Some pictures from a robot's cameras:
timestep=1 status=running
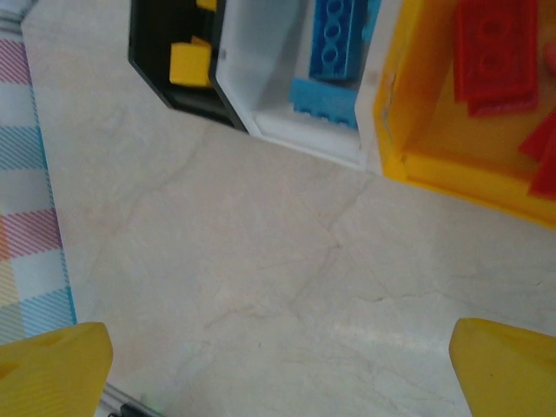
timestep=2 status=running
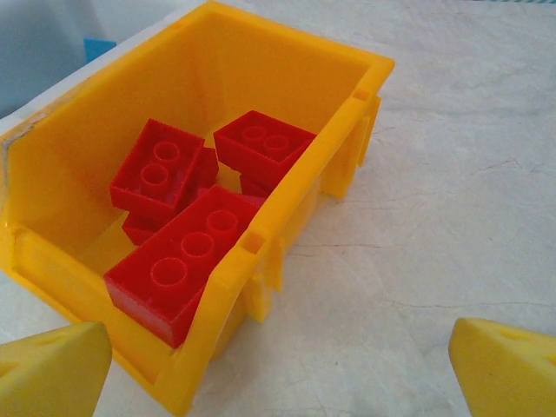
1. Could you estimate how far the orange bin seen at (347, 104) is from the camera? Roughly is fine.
It's about 15 cm away.
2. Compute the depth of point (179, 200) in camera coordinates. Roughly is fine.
17 cm.
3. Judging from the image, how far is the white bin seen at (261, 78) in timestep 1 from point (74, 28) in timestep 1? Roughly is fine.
Looks like 44 cm.
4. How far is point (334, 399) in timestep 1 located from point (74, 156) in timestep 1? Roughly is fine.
About 56 cm.
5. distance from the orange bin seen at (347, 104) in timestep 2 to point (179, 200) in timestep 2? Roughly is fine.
Just about 9 cm.
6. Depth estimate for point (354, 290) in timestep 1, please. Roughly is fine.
29 cm or so.
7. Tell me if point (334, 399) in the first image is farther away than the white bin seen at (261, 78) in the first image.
Yep.
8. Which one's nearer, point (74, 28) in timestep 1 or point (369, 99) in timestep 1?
Closer: point (369, 99) in timestep 1
